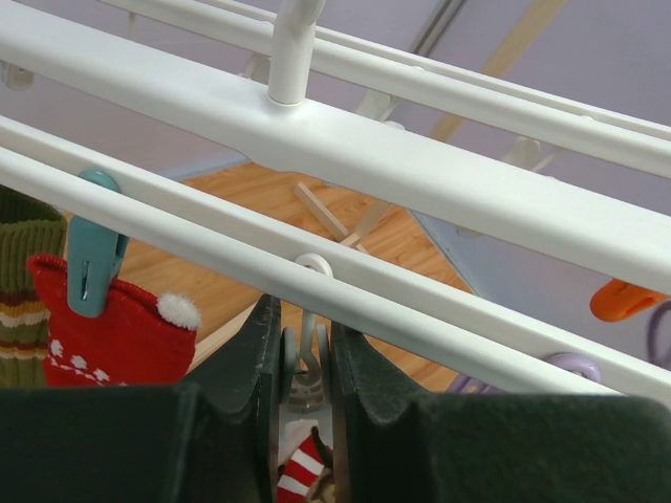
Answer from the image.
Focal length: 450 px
Along the camera's viewing axis, point 70,205 is 11.8 centimetres out.
The camera depth at point 338,178 is 13.3 centimetres.
The distance from point 641,91 to point 529,161 is 59.0 centimetres.
Along the optical axis, point 641,91 lies beyond point 529,161 by 44.9 centimetres.
The real-world distance between point 70,205 and point 411,239 is approximately 76.0 centimetres.
The real-world distance between point 338,178 and point 245,193 is approximately 62.2 centimetres.
The depth of point 245,193 is 73.2 centimetres.
The distance from the camera to point 134,92 is 13.2 centimetres.
